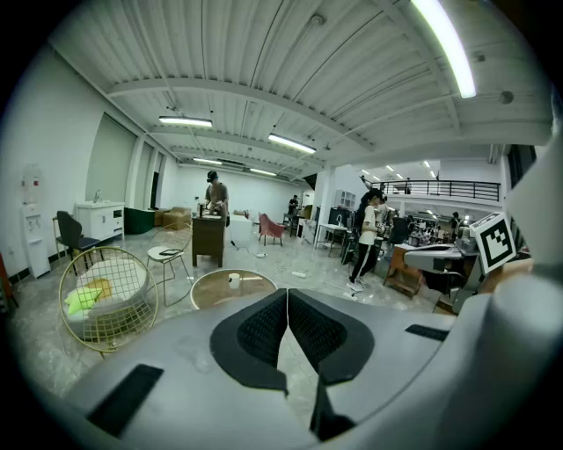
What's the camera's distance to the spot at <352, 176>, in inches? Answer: 203.6 in.
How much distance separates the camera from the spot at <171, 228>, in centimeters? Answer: 333.5 cm.
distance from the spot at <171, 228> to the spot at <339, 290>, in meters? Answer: 4.548 m.
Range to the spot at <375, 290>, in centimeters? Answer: 175.2 cm.
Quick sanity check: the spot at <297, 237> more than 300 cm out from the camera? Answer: Yes.
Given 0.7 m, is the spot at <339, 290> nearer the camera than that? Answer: No.
